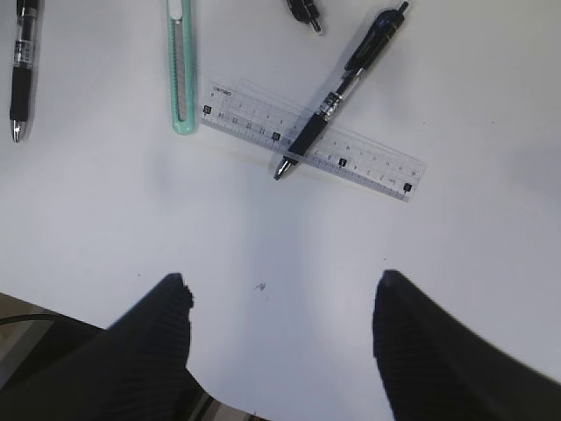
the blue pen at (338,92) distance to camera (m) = 0.30
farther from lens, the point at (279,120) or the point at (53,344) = point at (53,344)
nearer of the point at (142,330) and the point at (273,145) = point at (142,330)
